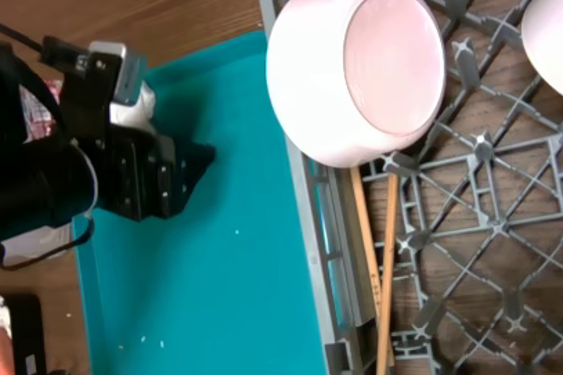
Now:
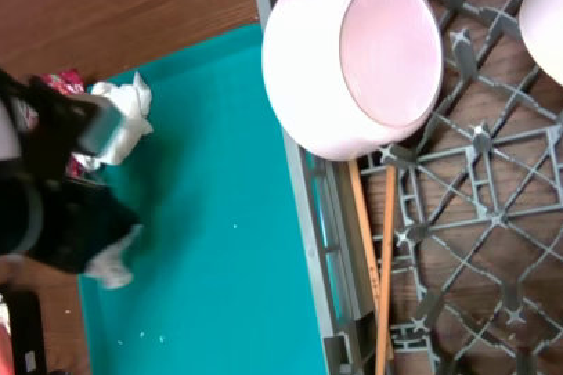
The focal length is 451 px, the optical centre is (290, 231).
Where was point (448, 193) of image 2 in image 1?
[450, 200]
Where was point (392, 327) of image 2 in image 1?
[393, 334]
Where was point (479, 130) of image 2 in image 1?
[481, 139]
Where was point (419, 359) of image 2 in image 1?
[420, 366]
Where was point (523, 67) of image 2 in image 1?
[524, 76]
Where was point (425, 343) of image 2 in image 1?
[426, 350]
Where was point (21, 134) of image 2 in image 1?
moved
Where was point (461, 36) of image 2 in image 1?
[463, 46]
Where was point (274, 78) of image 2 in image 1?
[278, 85]
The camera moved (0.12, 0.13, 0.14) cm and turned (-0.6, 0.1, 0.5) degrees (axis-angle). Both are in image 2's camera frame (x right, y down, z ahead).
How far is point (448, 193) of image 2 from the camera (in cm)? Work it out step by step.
In image 1: (450, 200)
Lens distortion: small
With the camera's turn undone = (450, 200) rotated by (0.6, -0.1, -0.5) degrees = (449, 194)
Parallax in x = 449 - 448 = 1 px, too small to triangulate
Depth by eye ~ 32.9 cm
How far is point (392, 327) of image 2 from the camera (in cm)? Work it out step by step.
In image 1: (393, 334)
Lens distortion: small
With the camera's turn undone = (393, 334) rotated by (0.6, -0.1, -0.5) degrees = (393, 328)
Parallax in x = 393 - 392 = 1 px, too small to triangulate
Depth by eye ~ 34.7 cm
